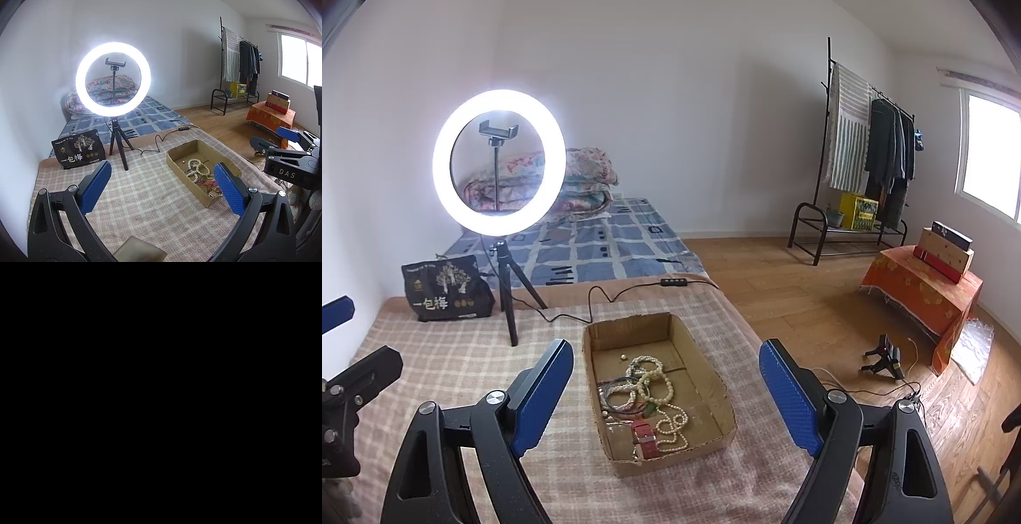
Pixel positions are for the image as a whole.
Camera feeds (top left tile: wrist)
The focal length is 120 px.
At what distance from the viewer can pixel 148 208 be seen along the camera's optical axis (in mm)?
313

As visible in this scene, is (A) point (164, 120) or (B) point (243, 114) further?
(B) point (243, 114)

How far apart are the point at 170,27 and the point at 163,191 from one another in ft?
6.43

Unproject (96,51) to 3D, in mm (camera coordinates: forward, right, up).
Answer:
(286, -198, 229)

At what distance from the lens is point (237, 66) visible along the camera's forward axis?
171.0 centimetres

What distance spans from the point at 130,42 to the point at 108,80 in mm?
741

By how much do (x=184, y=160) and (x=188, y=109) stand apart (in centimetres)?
163.8

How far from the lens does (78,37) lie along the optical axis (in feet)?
3.18

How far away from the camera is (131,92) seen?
1.14 m

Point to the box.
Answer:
(176, 161)

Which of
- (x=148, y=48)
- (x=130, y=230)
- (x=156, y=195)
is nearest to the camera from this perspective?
(x=130, y=230)

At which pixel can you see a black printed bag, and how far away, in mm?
(78,149), 438 mm

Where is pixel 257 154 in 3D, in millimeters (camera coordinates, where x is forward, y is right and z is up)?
(929, 936, -268)

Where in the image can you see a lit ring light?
(112, 79)

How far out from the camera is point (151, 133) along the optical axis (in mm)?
745

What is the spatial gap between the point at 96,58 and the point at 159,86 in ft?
4.91

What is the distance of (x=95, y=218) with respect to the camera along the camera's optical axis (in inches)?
10.22

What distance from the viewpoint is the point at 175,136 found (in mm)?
679

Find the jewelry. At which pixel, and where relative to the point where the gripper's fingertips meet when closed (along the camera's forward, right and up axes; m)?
(198, 169), offset (0.308, 0.141, -0.123)

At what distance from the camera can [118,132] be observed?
1.520ft

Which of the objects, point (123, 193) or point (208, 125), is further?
point (208, 125)
